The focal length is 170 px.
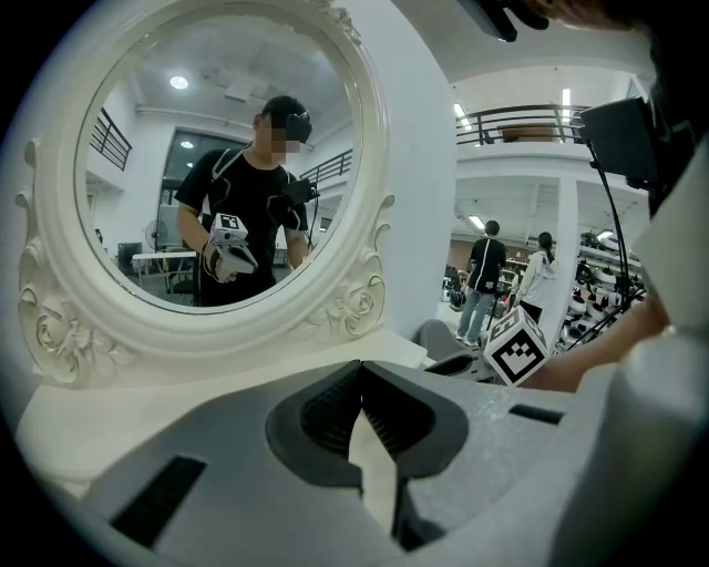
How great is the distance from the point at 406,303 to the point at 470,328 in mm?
2169

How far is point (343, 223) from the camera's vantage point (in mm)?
289

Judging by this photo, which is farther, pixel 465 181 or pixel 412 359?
pixel 465 181

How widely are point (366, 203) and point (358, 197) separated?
1.8 centimetres

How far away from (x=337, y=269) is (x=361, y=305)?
93mm

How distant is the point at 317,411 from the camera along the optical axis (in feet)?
0.21

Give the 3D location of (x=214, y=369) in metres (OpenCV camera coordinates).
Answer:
(-0.207, 0.127, 0.181)

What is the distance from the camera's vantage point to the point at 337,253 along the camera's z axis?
0.28 m

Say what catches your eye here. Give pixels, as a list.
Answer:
- oval mirror (212,167)

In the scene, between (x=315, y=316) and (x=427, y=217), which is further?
(x=427, y=217)

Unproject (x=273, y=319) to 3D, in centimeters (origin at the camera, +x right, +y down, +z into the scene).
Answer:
(-11.8, 5.3, 21.6)

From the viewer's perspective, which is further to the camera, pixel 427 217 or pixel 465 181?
pixel 465 181

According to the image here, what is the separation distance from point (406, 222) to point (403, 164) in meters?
0.14

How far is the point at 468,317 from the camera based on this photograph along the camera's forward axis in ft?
6.78

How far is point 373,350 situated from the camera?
13.65 inches

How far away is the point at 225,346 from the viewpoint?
17.5cm

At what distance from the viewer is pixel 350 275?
1.019ft

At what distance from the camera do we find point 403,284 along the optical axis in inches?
19.01
